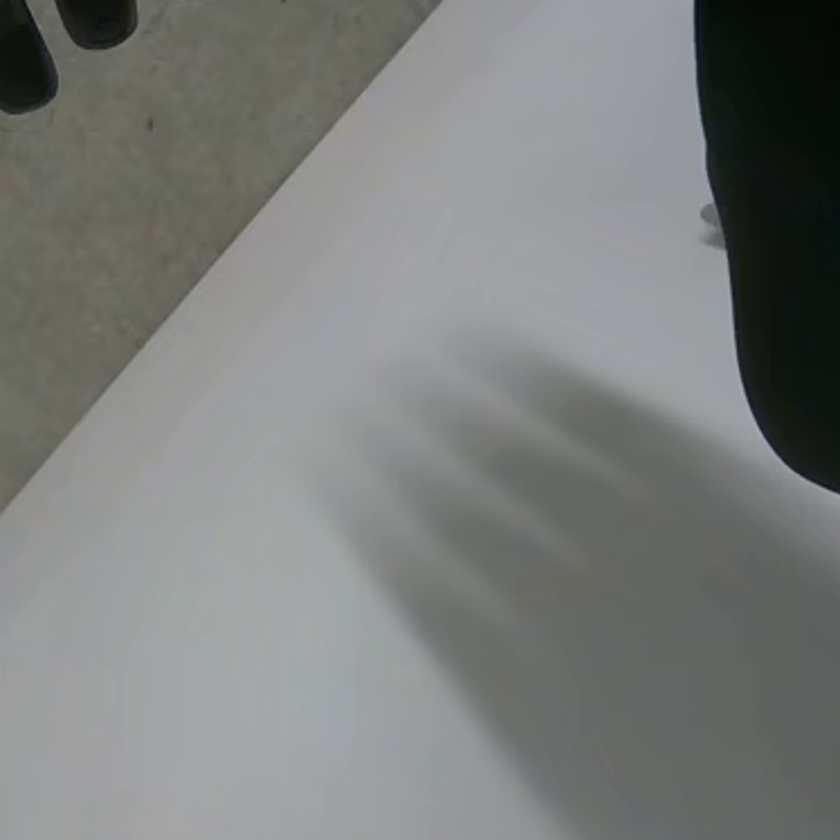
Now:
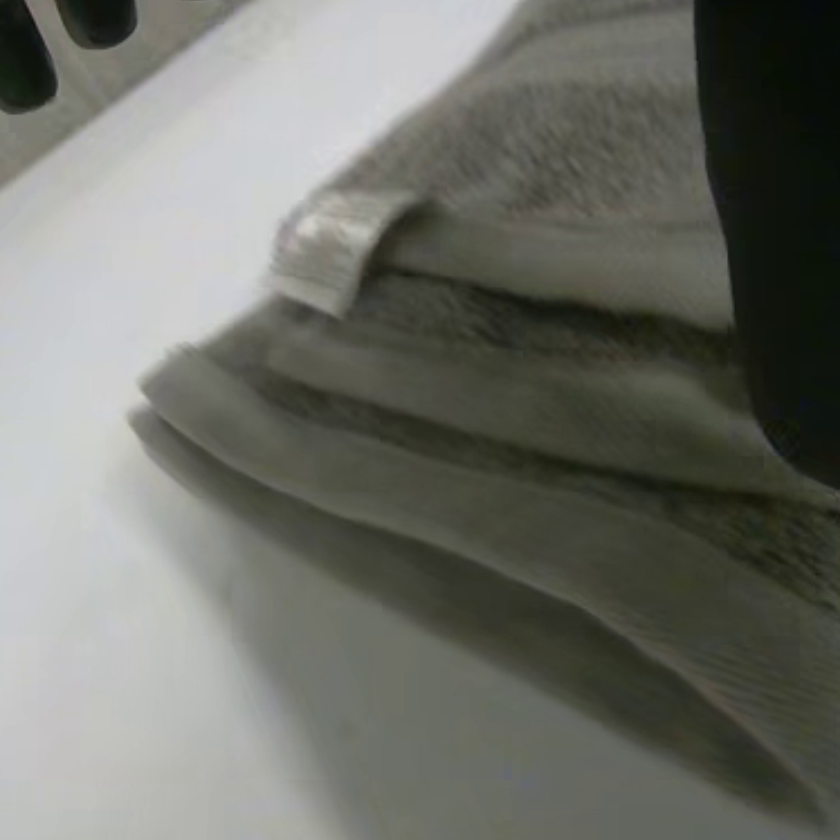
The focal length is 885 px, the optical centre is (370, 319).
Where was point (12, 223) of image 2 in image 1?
[379, 132]
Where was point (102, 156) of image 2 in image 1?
[449, 53]
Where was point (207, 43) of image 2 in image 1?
out of view
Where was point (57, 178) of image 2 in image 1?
[408, 83]
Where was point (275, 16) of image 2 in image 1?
out of view
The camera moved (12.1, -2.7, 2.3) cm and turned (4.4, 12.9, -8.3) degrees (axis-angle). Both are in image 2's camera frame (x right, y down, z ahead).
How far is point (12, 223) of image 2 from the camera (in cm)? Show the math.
In image 1: (379, 132)
Lens distortion: small
With the camera's turn undone = (379, 132) rotated by (-4.4, -12.9, 8.3) degrees = (201, 188)
Shift in x = 201 − 12 = 189 px
Pixels from centre = 201 − 370 = -169 px
Depth = (focal length × move right − pixels from centre × move ahead) ÷ shift = (885 × 12.1 − (-169) × 2.3) ÷ 189 = (10708.5 − (-388.7)) ÷ 189 = 11097.2 ÷ 189 = 58.7 cm
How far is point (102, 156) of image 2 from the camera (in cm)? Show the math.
In image 1: (449, 53)
Lens distortion: small
With the camera's turn undone = (449, 53) rotated by (-4.4, -12.9, 8.3) degrees = (282, 125)
Shift in x = 282 − 102 = 180 px
Pixels from centre = 282 − 370 = -88 px
Depth = (focal length × move right − pixels from centre × move ahead) ÷ shift = (885 × 12.1 − (-88) × 2.3) ÷ 180 = (10708.5 − (-202.4)) ÷ 180 = 10910.9 ÷ 180 = 60.6 cm
